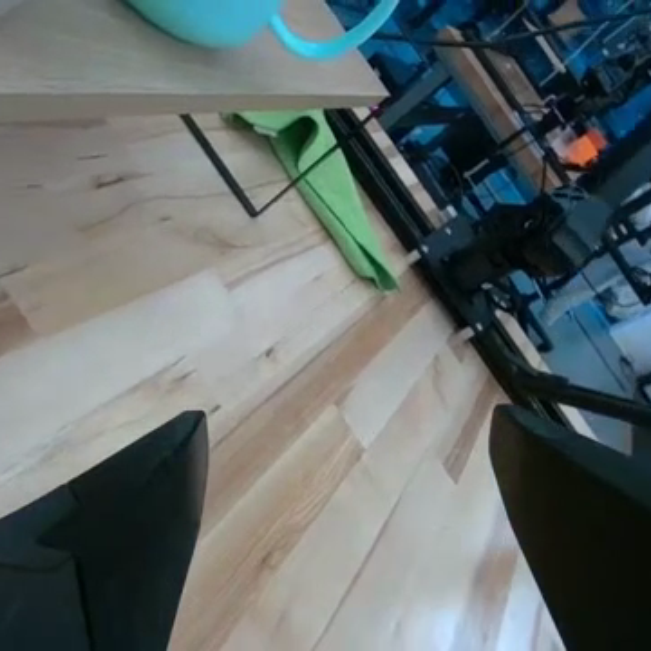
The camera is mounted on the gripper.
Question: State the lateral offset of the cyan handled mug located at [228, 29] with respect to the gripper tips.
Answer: Close to 36 millimetres to the left.

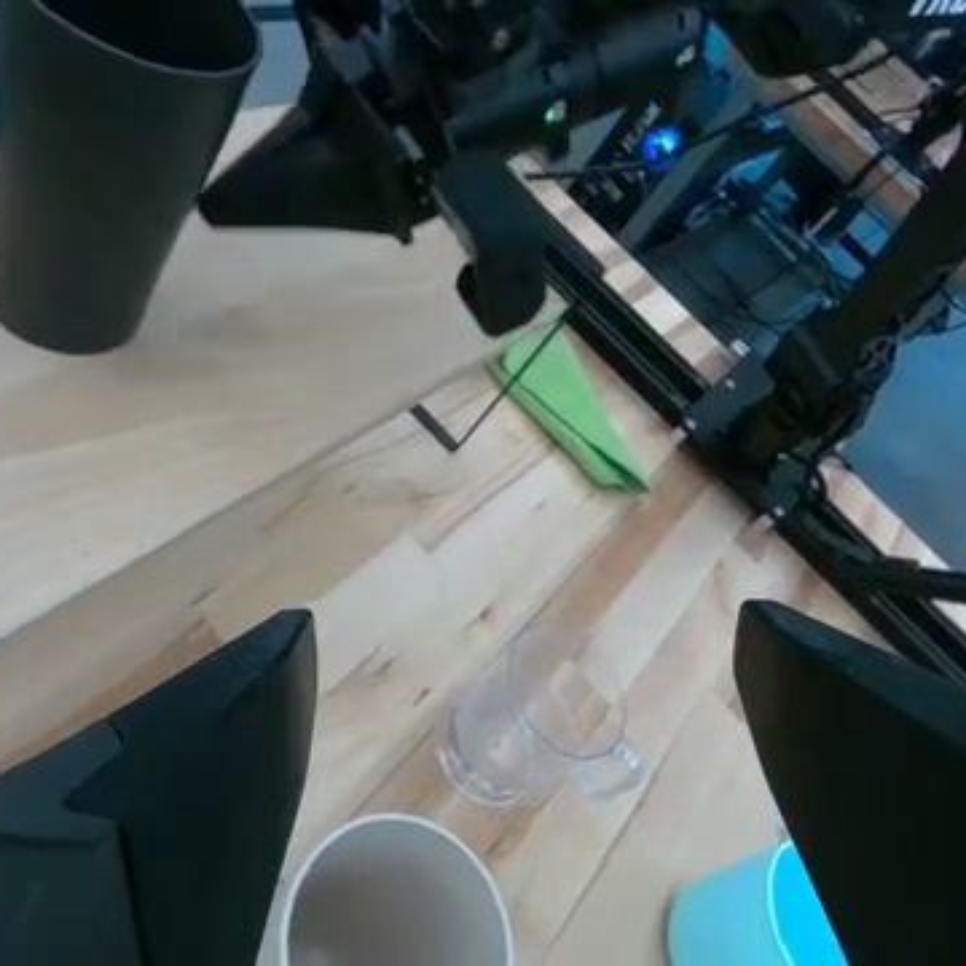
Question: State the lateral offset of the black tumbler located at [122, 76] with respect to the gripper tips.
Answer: Close to 99 millimetres to the left.

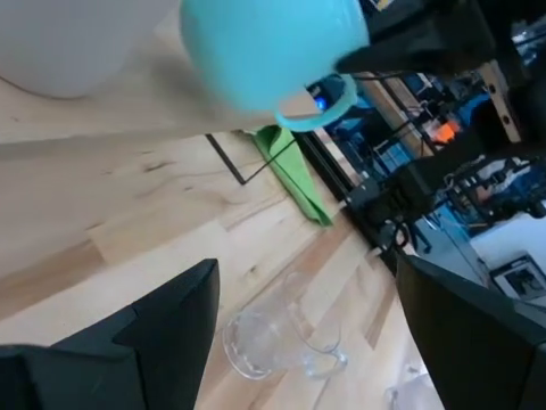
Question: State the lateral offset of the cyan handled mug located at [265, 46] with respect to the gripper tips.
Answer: Close to 15 millimetres to the left.

